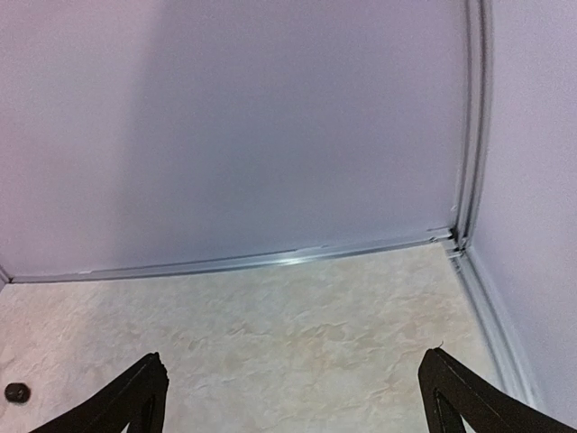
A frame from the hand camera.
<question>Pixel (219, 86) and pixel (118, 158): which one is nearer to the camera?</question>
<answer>pixel (219, 86)</answer>
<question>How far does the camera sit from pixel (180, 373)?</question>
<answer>approx. 36.3 centimeters</answer>
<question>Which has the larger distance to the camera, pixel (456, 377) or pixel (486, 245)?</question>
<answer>pixel (486, 245)</answer>
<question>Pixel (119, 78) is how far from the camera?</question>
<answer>approx. 35.0 centimeters</answer>
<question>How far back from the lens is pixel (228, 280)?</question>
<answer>approx. 49.1 centimeters</answer>
